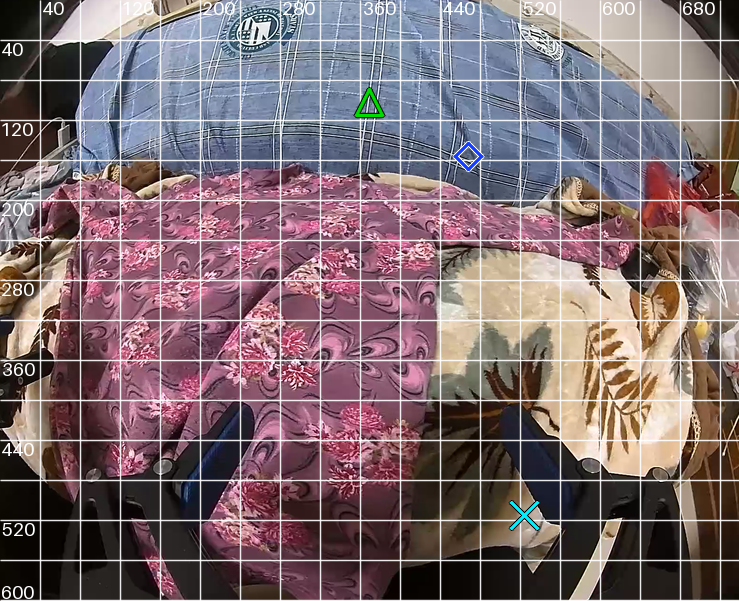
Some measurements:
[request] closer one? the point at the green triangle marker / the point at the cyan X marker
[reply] the point at the cyan X marker
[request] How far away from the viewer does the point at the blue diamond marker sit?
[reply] 431 mm
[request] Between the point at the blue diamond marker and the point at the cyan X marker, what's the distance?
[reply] 491 mm
